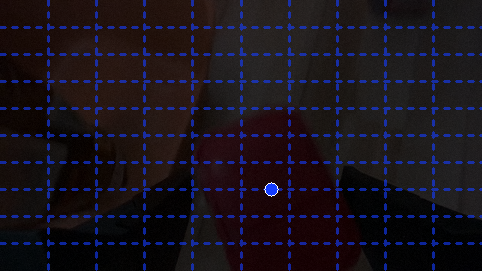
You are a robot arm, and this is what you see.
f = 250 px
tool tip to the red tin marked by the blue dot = 2.1 cm
